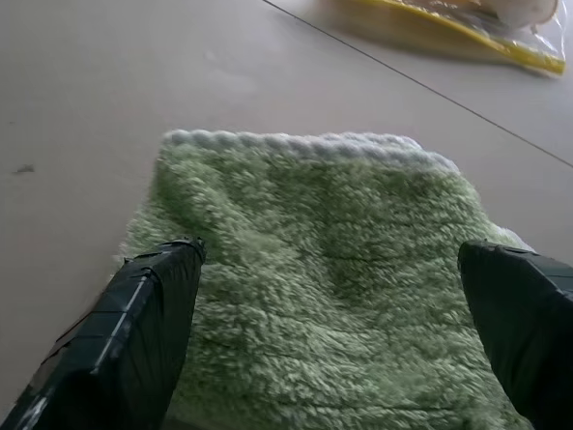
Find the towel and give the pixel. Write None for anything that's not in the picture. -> column 314, row 228
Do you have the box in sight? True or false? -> False.
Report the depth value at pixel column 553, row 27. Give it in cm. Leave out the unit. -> 31.8
